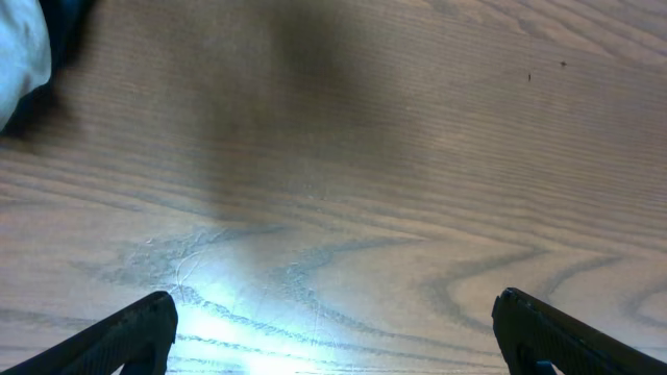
The scene depth at point (118, 355) is 0.07 meters.
Along the camera's viewing axis, point (397, 111) is 0.26 meters out.
From the viewpoint, point (576, 269) is farther than point (306, 77) by approximately 0.05 meters.
Point (337, 271) and point (306, 77) are 0.14 meters apart.
As the crow flies, point (297, 106) to point (397, 111) is 0.08 meters.
The estimated depth of point (337, 271) from the camera is 0.24 meters.
The distance from the camera to point (297, 106) is 0.24 meters.
